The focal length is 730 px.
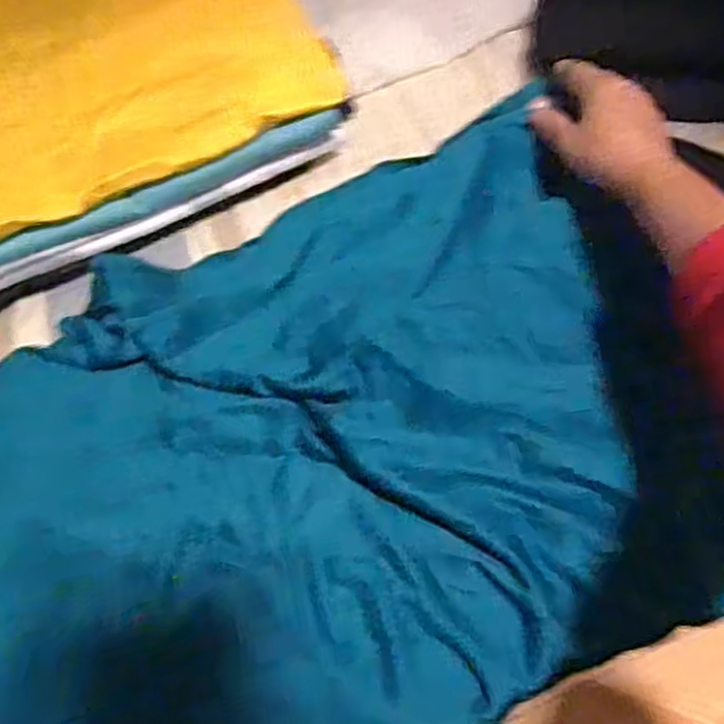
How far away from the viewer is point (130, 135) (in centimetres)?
50.6

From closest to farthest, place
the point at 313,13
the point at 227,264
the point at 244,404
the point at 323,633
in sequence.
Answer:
the point at 323,633 < the point at 244,404 < the point at 227,264 < the point at 313,13

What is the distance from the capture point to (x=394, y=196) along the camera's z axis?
0.546m

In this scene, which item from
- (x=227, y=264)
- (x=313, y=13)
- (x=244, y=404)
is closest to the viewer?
(x=244, y=404)

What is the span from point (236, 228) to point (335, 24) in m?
0.212

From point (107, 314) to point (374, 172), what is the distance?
226 mm

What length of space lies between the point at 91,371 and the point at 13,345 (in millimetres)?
74

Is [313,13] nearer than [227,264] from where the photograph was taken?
No

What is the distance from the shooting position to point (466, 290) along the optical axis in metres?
0.496

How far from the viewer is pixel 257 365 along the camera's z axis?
0.468 metres

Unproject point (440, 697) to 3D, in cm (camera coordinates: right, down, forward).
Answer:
(4.8, 20.0, 43.6)

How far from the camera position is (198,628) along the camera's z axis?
0.424 metres

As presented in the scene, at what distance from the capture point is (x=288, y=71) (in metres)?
0.512

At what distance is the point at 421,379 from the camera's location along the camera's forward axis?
45.9 centimetres

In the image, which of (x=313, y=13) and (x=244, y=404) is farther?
(x=313, y=13)

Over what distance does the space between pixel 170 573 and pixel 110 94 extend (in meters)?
0.328

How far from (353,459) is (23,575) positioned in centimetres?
20.2

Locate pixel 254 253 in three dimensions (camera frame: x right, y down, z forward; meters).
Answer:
(-0.077, -0.080, 0.529)

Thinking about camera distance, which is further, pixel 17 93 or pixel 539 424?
pixel 17 93

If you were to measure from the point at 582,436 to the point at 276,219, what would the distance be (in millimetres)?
274

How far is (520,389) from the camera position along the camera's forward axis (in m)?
0.465

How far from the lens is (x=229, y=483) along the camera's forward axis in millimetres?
446

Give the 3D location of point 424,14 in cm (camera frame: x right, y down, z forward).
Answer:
(5.6, -30.1, 62.2)
